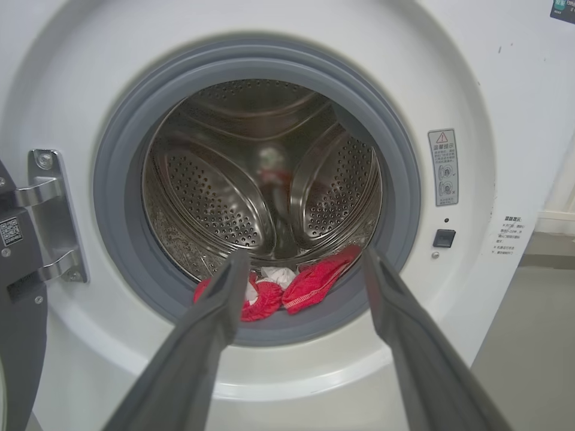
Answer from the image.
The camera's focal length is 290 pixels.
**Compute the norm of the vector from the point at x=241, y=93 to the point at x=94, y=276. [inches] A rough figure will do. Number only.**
17

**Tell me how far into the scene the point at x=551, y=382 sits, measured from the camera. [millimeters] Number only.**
687

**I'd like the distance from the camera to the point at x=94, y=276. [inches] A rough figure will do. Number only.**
13

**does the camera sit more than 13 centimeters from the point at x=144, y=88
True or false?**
true

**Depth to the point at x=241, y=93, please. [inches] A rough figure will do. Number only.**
23

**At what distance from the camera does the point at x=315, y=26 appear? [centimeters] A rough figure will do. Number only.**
25

